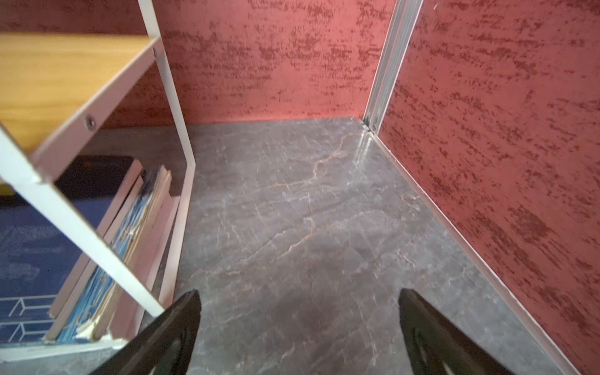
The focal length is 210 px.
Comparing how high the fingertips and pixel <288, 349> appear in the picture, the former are higher.
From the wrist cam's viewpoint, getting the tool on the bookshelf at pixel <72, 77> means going up.
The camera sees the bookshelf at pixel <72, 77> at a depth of 13 centimeters.
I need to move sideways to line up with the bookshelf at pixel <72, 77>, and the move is 14 centimeters to the left.
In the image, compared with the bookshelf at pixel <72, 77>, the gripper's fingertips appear lower.
